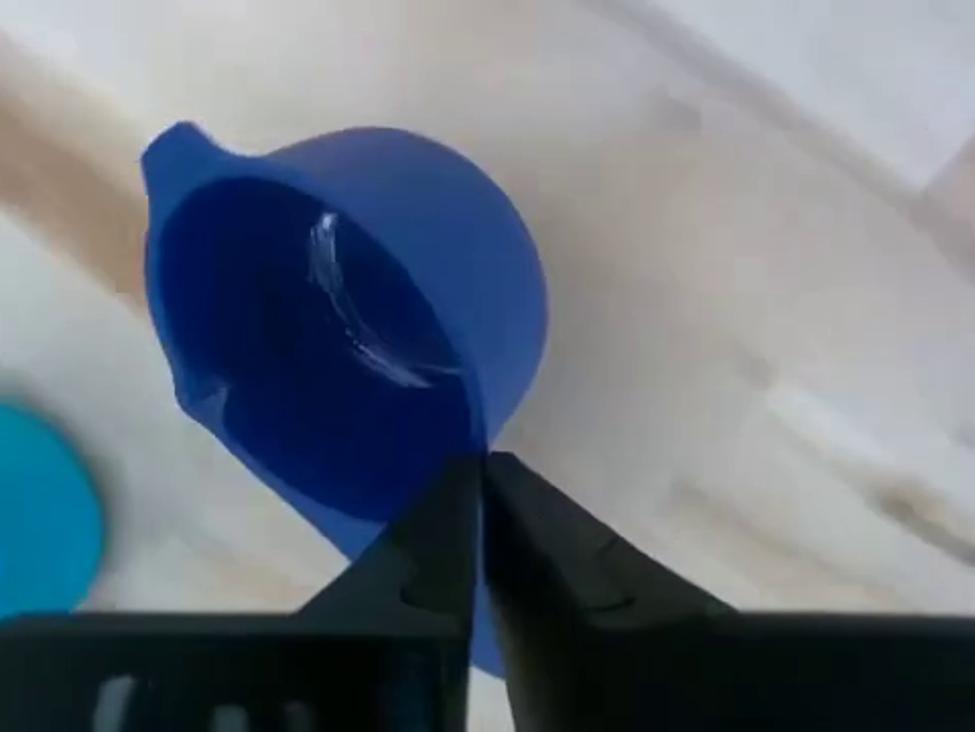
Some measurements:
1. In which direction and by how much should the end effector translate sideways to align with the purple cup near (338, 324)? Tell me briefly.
30 millimeters left to line up with the purple cup near (338, 324).
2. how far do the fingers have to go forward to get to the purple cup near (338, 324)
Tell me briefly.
Roughly 57 millimeters ahead of the tips.
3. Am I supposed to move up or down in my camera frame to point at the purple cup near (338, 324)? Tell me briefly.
Go up to aim at the purple cup near (338, 324).
